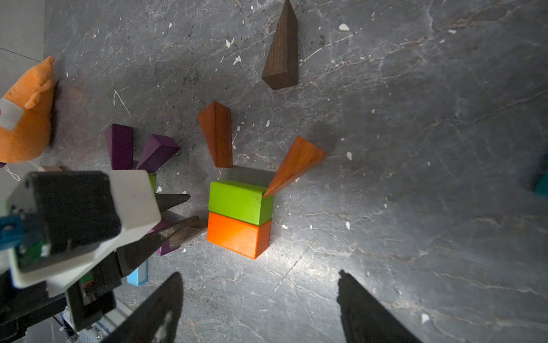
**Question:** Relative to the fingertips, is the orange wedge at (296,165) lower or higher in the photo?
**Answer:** Higher.

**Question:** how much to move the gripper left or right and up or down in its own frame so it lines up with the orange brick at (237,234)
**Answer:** Left: 1.1 inches, down: 1.8 inches.

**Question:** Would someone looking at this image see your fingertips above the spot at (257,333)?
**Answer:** Yes.

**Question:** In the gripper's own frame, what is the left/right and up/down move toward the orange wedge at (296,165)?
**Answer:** Right: 1.0 inches, up: 0.8 inches.

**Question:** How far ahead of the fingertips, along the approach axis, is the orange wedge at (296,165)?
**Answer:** 3.2 inches.

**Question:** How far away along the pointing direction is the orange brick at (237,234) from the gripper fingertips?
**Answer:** 3.1 inches.

